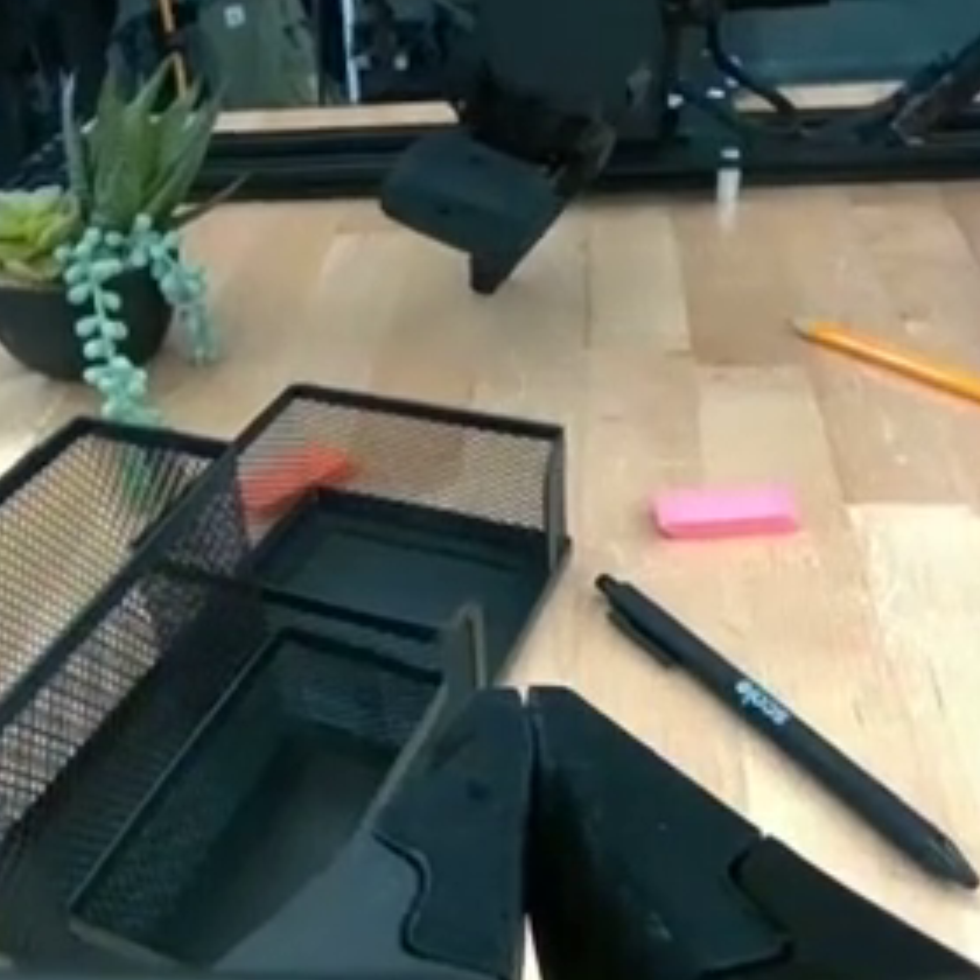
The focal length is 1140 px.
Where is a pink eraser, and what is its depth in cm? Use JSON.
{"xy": [698, 512], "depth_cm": 39.8}
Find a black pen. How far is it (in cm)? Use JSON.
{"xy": [649, 624], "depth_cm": 35.4}
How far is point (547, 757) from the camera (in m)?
0.09
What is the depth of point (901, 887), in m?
0.28
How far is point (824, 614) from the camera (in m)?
0.36
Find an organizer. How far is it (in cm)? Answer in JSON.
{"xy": [176, 589], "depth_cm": 29.5}
